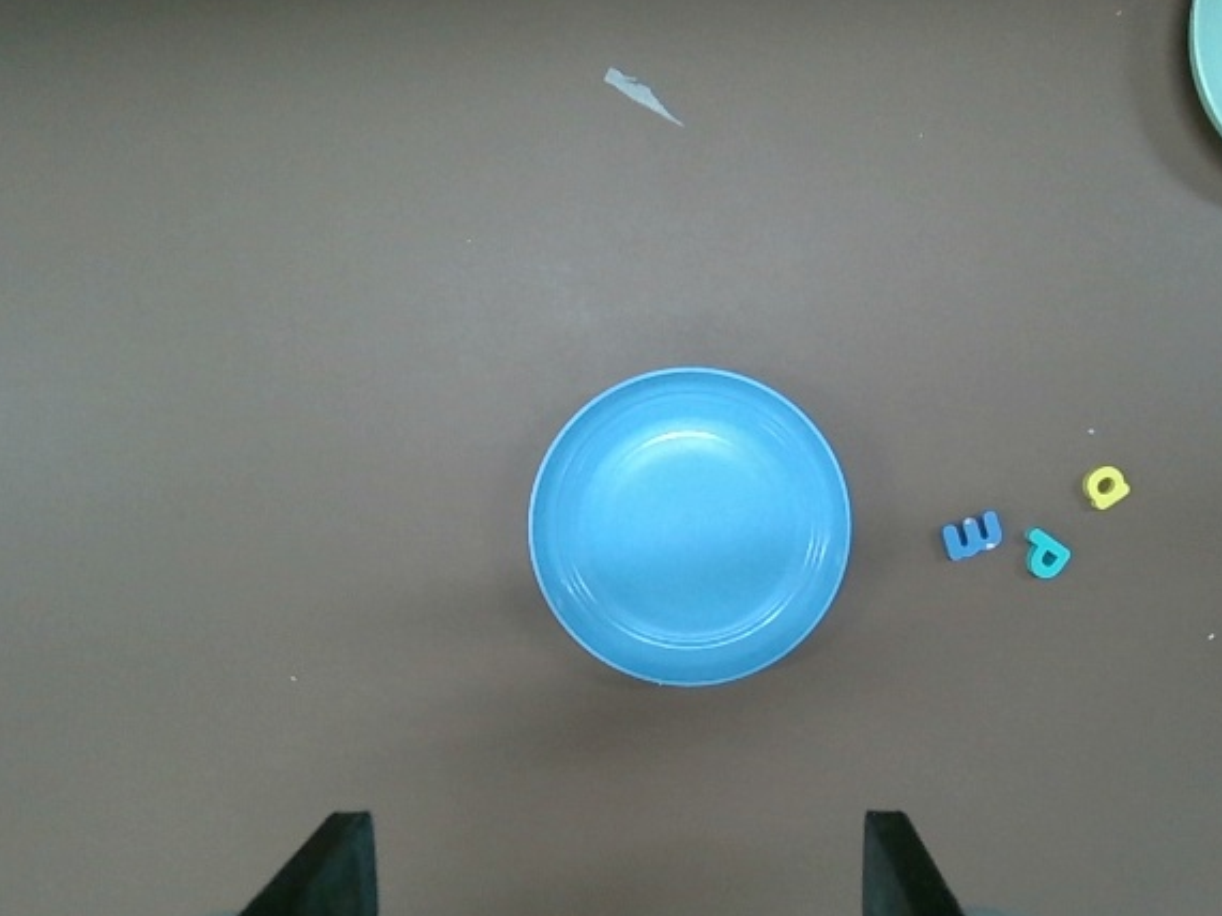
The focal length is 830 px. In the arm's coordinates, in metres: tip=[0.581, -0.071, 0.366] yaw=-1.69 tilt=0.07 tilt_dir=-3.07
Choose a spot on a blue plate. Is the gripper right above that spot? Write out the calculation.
Blue plate: at (690, 506)
Where the gripper would land: (650, 525)
Error right in the image ≈ 0.025 m
Error up in the image ≈ 0.012 m
Image right, in the arm's axes = (cos(yaw), sin(yaw)) = (cos(-1.69), sin(-1.69)) = (-0.119, -0.993)
Image up, in the arm's axes = (-sin(yaw), cos(yaw)) = (0.993, -0.119)
Move = error right × image right + error up × image up = 0.025 × (-0.119, -0.993) + 0.012 × (0.993, -0.119) = (0.009, -0.026) m
New position = tip + move = (0.581, -0.071) + (0.009, -0.026) = (0.590, -0.097) m
Distance to move = √(0.009² + (-0.026)²) = 0.028 m
Lined up (within 0.02 m)? 0.028 ≥ 0.02, so no
